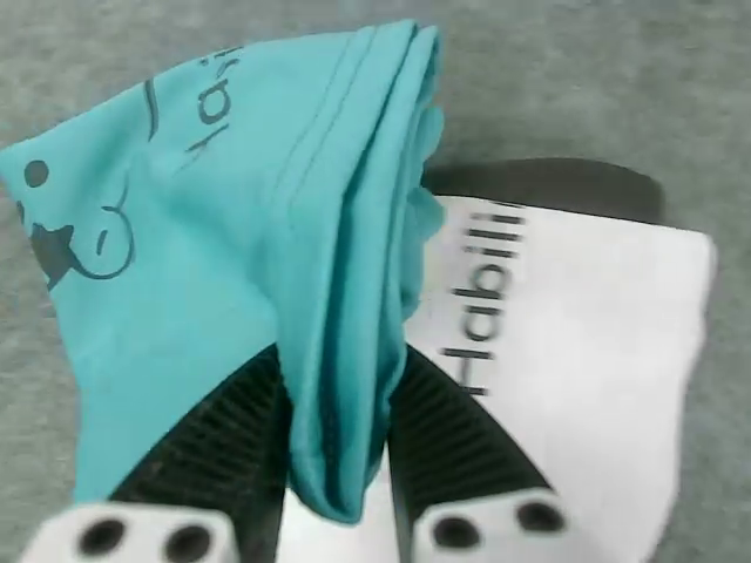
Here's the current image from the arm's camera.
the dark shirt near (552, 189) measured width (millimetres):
23
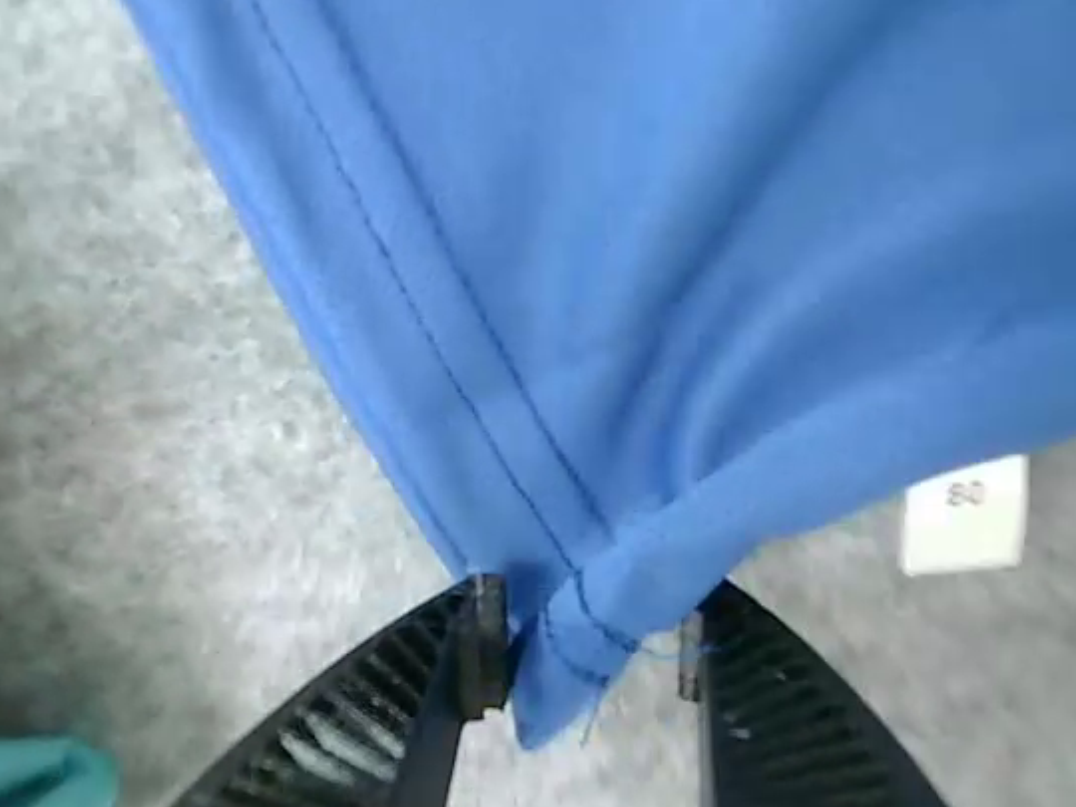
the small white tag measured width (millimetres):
18
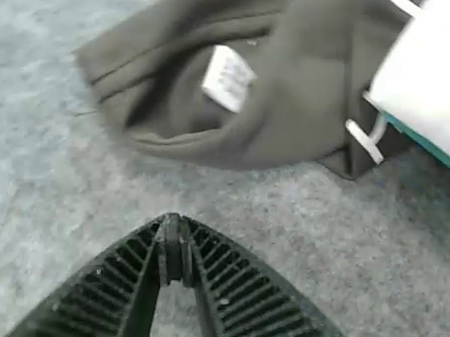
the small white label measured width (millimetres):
13
